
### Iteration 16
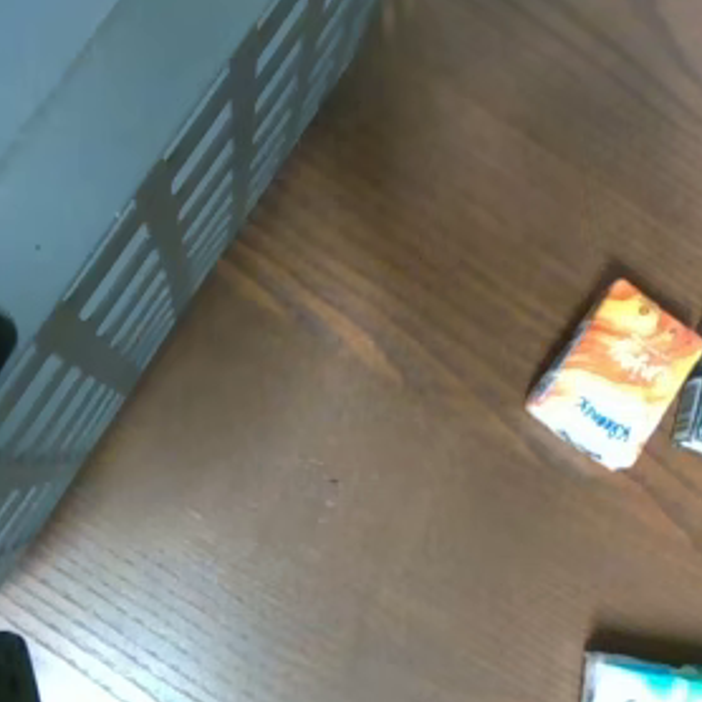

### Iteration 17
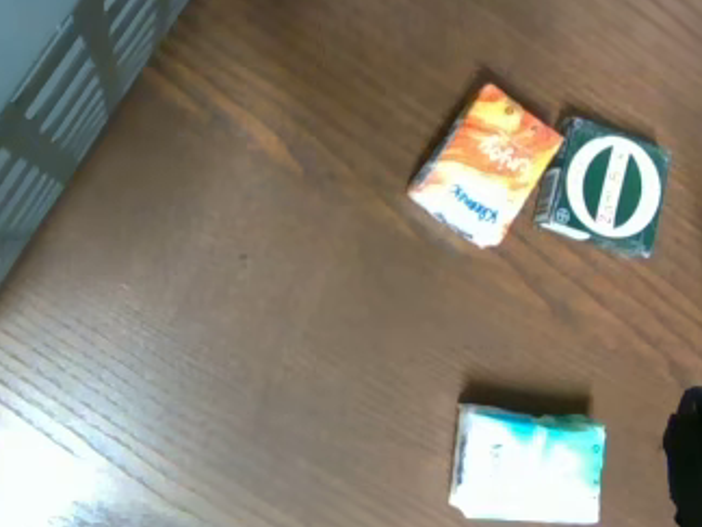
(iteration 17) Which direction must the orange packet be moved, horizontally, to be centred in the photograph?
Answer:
left
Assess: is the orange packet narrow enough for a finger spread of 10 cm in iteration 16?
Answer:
Yes.
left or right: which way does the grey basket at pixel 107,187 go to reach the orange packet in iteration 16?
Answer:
right
